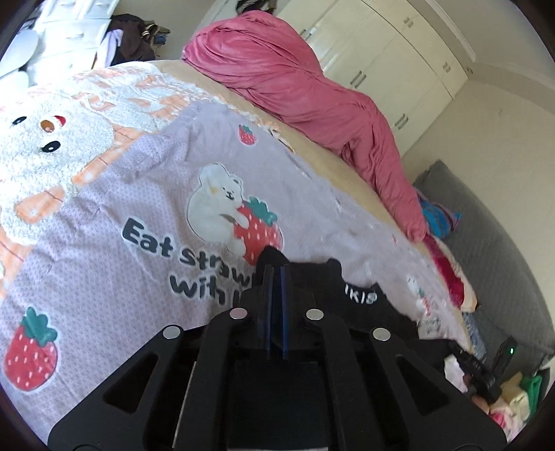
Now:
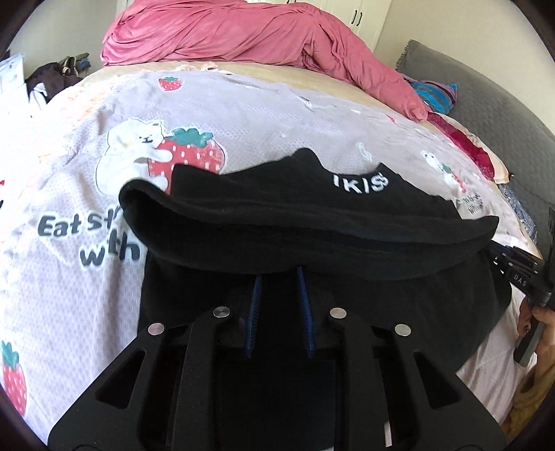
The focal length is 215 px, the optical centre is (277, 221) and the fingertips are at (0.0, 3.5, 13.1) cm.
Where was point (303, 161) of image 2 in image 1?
[333, 270]
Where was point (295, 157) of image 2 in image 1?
[327, 265]
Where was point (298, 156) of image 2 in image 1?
[330, 265]
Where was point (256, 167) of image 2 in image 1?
[303, 262]
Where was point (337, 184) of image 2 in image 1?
[346, 292]
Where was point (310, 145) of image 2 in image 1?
[337, 255]
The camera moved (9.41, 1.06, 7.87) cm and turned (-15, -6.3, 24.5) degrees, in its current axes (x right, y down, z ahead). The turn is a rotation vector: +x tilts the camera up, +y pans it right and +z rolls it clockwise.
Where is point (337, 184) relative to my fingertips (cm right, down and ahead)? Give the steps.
Same point in image 1: (346, 292)
Lens distortion: too large to triangulate
Depth ~ 22.8 cm
Right of the camera ~ 6.7 cm
Down from the camera ~ -4.1 cm
Offset = (right, down, depth) - fingertips = (6.7, -4.1, 22.8) - (0.0, 3.5, 13.1) = (6.7, -7.6, 9.7) cm
Would closing now pinch that exact spot? no
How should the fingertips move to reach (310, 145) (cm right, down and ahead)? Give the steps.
Same point in image 1: (337, 255)
Lens distortion: small
With the camera's turn undone = (337, 255) rotated by (15, 6.3, -24.5) degrees = (361, 166)
Parallax in x = 361 - 310 = 51 px
Pixels from centre = 361 - 277 = 84 px
Depth = (focal length * move right - pixels from centre * move ahead) / parallax = (215 * 9.41 - 84 * 7.87) / 51 = (2023.15 - 661.08) / 51 = 1362.07 / 51 = 26.7 cm
Right of the camera ~ 4.4 cm
Down from the camera ~ -9.9 cm
Offset = (right, down, depth) - fingertips = (4.4, -9.9, 26.7) - (0.0, 3.5, 13.1) = (4.4, -13.4, 13.6) cm
Would closing now pinch that exact spot? no
